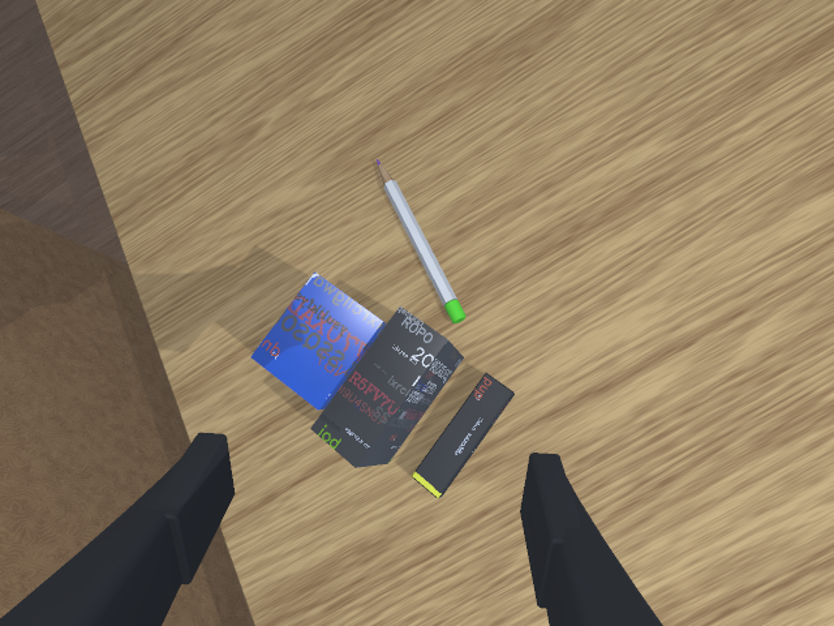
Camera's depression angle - 70°
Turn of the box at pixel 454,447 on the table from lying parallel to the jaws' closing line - 56°
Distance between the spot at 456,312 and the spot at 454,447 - 8.4 cm
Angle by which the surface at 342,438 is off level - 0°
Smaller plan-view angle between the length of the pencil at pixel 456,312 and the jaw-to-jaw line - 61°
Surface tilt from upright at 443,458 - 90°
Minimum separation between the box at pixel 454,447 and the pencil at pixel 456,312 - 3.9 cm
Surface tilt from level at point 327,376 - 10°
